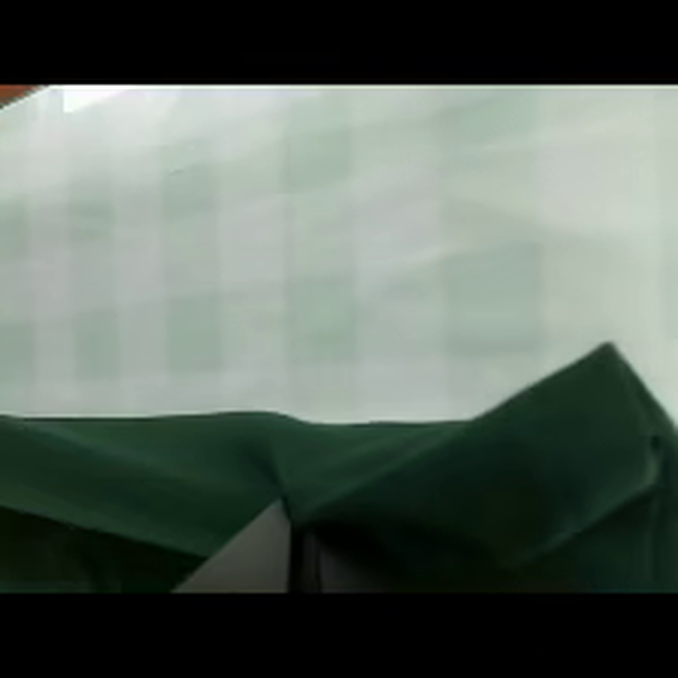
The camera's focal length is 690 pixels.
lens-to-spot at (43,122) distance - 429 mm
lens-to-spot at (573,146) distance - 253 mm
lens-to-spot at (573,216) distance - 254 mm
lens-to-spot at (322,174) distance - 317 mm
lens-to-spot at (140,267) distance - 390 mm
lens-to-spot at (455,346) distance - 284 mm
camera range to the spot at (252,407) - 346 mm
